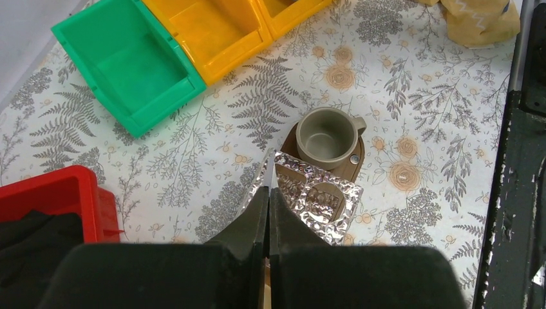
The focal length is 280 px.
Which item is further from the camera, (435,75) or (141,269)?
(435,75)

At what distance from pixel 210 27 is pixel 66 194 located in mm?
322

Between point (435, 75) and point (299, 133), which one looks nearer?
point (299, 133)

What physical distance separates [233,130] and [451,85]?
1.073 feet

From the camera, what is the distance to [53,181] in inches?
11.80

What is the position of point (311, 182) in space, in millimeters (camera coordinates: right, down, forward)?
(34, 23, 259)

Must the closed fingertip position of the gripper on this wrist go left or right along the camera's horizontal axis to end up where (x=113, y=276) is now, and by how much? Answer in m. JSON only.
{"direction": "left", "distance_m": 0.016}

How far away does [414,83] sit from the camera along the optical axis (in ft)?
1.342

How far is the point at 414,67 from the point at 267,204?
0.403m

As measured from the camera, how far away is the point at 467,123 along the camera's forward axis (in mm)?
385

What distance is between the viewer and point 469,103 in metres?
0.394

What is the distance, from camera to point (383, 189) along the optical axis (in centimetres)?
36.1

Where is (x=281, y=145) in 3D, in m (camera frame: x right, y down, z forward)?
(0.010, -0.017, 0.386)

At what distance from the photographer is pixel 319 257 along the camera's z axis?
33 mm

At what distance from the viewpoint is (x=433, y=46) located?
1.405 feet

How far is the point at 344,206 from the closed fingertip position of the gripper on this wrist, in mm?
124

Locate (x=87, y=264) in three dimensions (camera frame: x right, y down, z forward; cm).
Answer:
(-2.2, 1.3, 3.2)

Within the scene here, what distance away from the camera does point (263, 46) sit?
40.6 centimetres

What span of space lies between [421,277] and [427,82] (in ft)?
1.476

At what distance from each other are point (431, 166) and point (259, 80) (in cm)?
27.2

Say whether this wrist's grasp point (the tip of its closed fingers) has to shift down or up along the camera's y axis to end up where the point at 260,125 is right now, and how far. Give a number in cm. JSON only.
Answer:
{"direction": "up", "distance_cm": 6.5}

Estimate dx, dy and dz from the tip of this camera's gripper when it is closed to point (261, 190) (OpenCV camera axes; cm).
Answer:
(-0.4, -0.3, -1.4)

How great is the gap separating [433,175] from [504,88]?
0.181 metres

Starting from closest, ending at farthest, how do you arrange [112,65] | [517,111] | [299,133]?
[299,133] < [517,111] < [112,65]

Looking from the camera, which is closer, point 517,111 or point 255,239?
point 255,239

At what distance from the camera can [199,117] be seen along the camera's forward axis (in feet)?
1.330

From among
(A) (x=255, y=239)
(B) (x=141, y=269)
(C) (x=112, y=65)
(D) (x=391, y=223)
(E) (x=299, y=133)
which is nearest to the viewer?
(B) (x=141, y=269)
